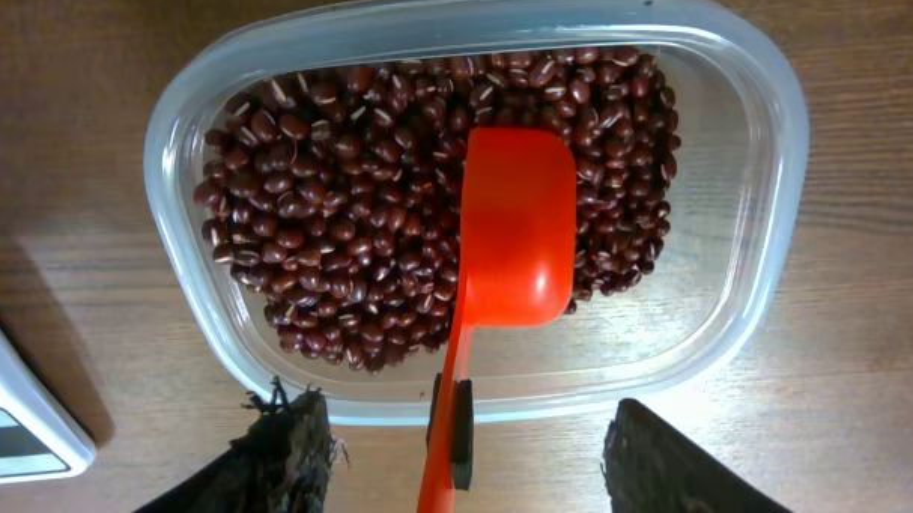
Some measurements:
When adding a border on one side to centre the container @ (641,340), which side is left without a border, right or left?
Answer:
left
To look directly at the white scale @ (47,450), should a person facing the camera head-on turn right or left?
Answer:
right
